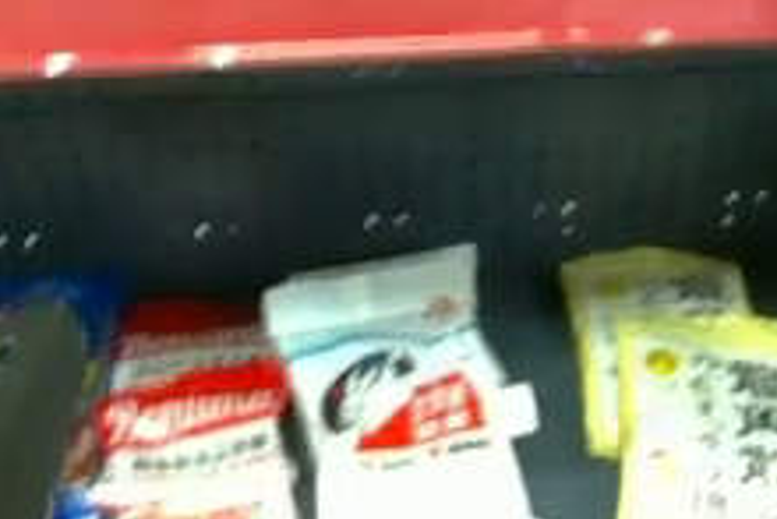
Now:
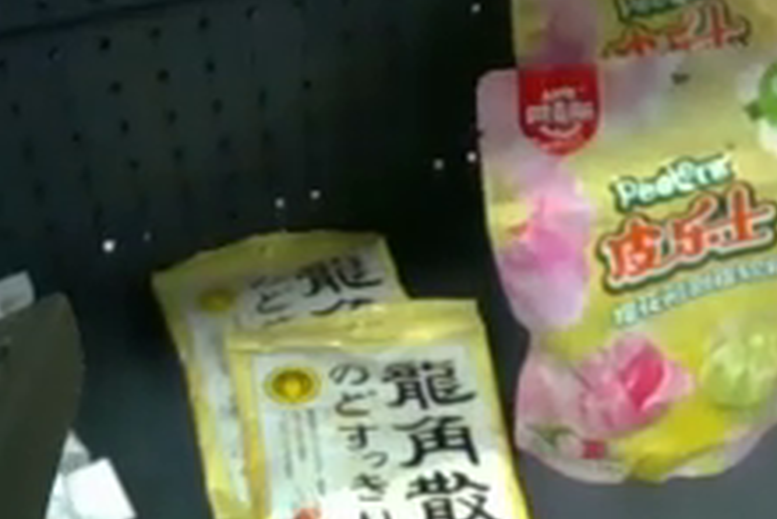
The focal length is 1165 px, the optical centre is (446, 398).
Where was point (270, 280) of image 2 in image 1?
[651, 282]
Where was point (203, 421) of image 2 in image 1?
[588, 375]
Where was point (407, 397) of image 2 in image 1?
[744, 387]
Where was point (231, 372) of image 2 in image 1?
[616, 343]
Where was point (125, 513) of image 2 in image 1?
[533, 425]
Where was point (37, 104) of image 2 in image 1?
[520, 128]
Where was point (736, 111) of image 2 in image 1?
out of view
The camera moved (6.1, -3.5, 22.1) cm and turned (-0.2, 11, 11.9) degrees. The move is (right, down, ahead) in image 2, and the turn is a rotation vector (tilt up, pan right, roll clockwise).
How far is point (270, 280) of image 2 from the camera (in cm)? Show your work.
Same point in image 1: (651, 282)
Lens distortion: small
Corrected for the turn = (651, 282) rotated by (0.2, -11, -11.9) degrees = (399, 263)
Shift in x = 399 − 270 = 129 px
Pixels from centre = 399 − 446 = -47 px
Depth = (focal length × move right − pixels from centre × move ahead) / shift = (1165 × 6.1 − (-47) × 22.1) / 129 = (7106.5 − (-1038.7)) / 129 = 8145.2 / 129 = 63.1 cm
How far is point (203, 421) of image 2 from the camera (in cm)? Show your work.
Same point in image 1: (588, 375)
Lens distortion: small
Corrected for the turn = (588, 375) rotated by (0.2, -11, -11.9) degrees = (357, 366)
Shift in x = 357 − 203 = 154 px
Pixels from centre = 357 − 446 = -89 px
Depth = (focal length × move right − pixels from centre × move ahead) / shift = (1165 × 6.1 − (-89) × 22.1) / 154 = (7106.5 − (-1966.9)) / 154 = 9073.4 / 154 = 58.9 cm
